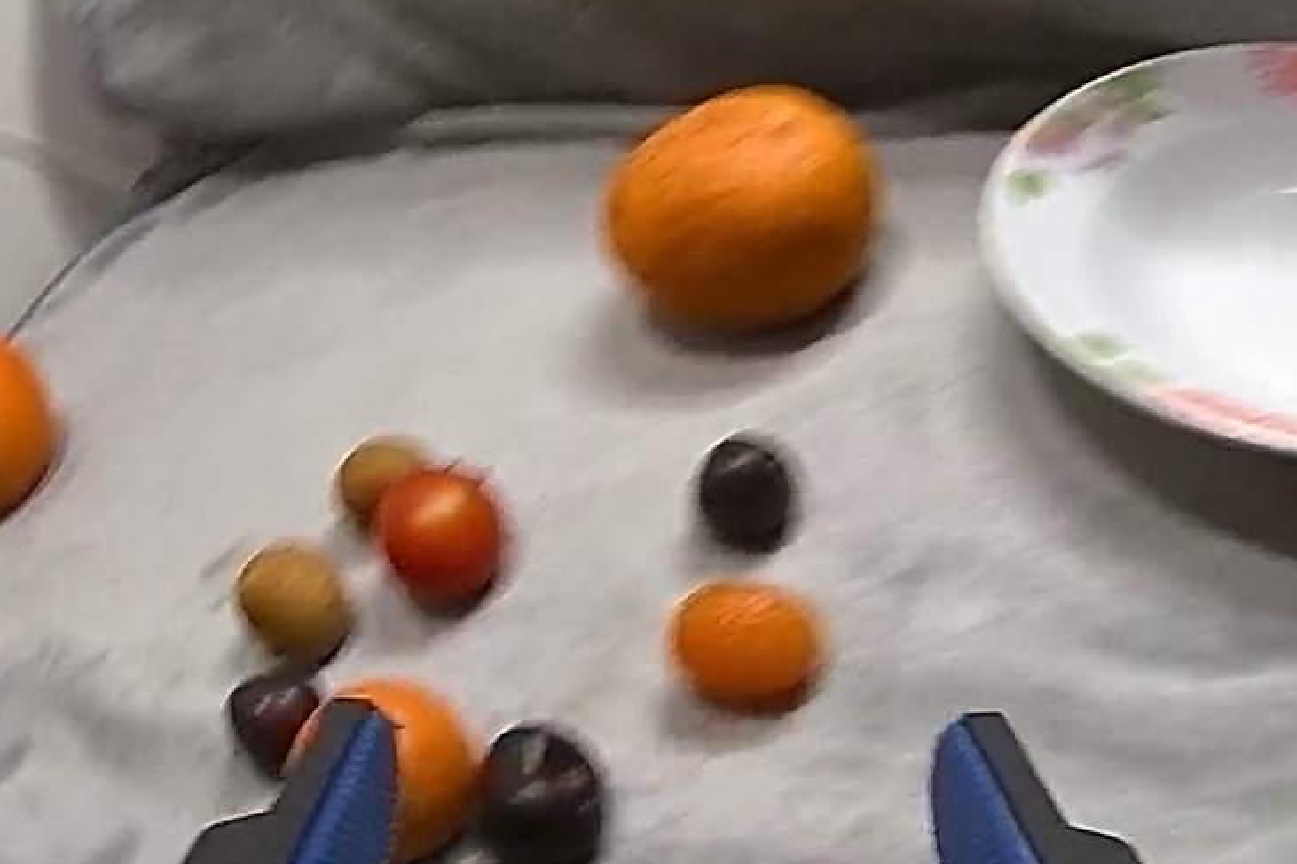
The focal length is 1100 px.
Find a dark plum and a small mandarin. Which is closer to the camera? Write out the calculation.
Dark plum: at (746, 490), depth ≈ 23.5 cm
Small mandarin: at (742, 643), depth ≈ 20.4 cm
Compare the depths: 20.4 < 23.5
Closer: small mandarin
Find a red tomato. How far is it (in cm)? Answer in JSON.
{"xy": [439, 538], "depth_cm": 24.4}
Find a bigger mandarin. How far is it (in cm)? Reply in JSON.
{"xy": [424, 769], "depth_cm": 19.2}
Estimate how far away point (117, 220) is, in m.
0.512
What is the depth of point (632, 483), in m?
0.268
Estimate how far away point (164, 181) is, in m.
0.507
